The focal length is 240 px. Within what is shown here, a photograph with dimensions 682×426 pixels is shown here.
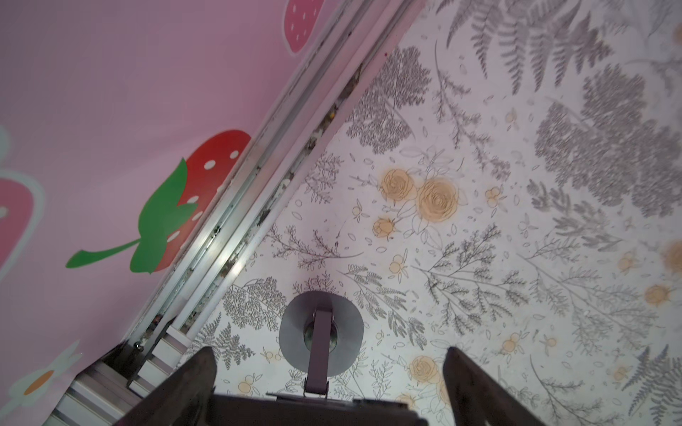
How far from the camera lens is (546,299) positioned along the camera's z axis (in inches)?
9.25

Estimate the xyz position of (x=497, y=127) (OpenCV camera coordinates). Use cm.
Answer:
(15.2, -8.2, 21.8)

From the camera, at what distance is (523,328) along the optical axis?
239mm

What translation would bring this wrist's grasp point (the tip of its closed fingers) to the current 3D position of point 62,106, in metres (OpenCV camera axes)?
(-0.104, -0.094, -0.001)

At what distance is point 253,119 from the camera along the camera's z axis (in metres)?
0.231

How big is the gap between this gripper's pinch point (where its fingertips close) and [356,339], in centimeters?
16.1

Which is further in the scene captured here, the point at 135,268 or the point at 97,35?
the point at 135,268

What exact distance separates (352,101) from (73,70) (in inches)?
7.21

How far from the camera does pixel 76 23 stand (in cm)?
8.2

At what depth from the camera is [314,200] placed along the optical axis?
0.745 ft

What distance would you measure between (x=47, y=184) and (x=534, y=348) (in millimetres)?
383

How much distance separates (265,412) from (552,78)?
311 millimetres

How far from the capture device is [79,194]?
12.3cm

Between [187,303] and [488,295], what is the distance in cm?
31.5

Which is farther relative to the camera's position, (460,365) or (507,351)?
(507,351)

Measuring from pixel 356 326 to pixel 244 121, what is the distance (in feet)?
0.700

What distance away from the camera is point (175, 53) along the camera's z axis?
121 mm

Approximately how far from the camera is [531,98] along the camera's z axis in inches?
8.45

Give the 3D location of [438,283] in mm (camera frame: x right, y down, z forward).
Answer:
(106, 55, 235)

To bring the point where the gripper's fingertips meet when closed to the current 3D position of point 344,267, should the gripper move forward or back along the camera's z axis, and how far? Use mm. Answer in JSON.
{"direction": "forward", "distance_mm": 140}

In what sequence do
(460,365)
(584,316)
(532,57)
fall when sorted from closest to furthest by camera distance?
(460,365) → (532,57) → (584,316)

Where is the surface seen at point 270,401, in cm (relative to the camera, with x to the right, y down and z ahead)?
(-1.9, 5.1, 7.3)

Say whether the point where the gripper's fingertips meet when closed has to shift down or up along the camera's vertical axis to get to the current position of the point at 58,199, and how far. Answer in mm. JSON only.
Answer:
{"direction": "up", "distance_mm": 62}

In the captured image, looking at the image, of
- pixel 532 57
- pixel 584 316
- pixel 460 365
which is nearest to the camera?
pixel 460 365

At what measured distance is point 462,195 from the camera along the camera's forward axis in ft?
0.738

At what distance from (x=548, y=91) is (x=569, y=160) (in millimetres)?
62

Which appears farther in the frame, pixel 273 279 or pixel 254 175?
pixel 254 175
